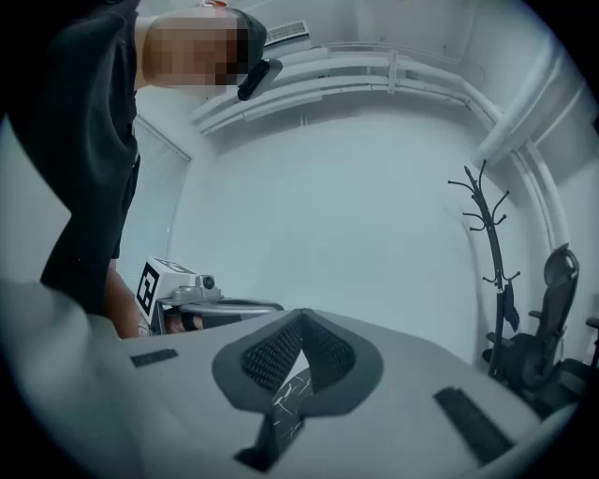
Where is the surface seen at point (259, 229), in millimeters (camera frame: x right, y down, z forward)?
(-321, -71, 1033)

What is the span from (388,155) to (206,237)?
5.601 ft

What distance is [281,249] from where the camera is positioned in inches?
37.67

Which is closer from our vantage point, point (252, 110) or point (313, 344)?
point (313, 344)

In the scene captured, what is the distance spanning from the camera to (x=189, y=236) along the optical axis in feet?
3.562

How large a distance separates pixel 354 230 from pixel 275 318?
0.863m

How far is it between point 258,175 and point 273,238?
61.5cm

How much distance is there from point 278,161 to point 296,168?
208 millimetres

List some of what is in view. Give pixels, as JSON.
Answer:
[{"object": "coat rack", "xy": [495, 254]}]

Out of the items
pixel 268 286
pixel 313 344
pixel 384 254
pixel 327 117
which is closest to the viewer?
pixel 313 344

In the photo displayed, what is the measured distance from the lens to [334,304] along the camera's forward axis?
0.798 meters

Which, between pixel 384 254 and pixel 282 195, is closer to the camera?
pixel 384 254

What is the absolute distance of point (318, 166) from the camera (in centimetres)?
103.9

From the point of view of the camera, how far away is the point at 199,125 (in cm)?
103.5

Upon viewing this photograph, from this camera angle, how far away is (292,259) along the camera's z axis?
0.923m

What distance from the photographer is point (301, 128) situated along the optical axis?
1192mm

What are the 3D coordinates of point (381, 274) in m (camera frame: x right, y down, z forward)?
(0.474, 0.214, 0.773)

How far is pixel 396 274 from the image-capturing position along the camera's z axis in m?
0.750
